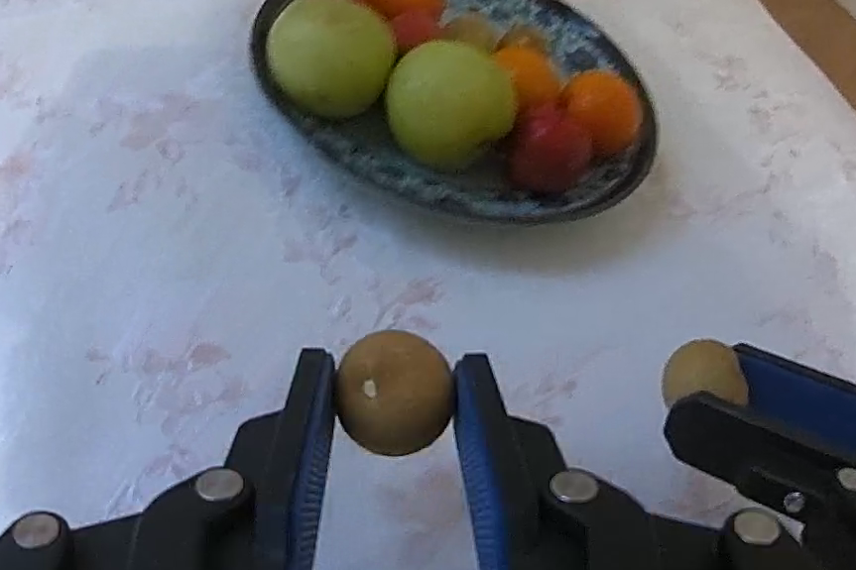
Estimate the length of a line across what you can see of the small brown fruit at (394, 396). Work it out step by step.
Real span ≈ 2.5 cm
Edges: (392, 457), (398, 330)
Span in pixels = √((398 − 392)² + (457 − 330)²) = 127 px
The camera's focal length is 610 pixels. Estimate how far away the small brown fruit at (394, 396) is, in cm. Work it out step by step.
Depth = focal length × real span / span in pixels = 610 × 2.5 / 127 = 12.0 cm
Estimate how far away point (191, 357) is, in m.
0.17
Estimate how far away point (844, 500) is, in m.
0.09
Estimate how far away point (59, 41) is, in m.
0.24
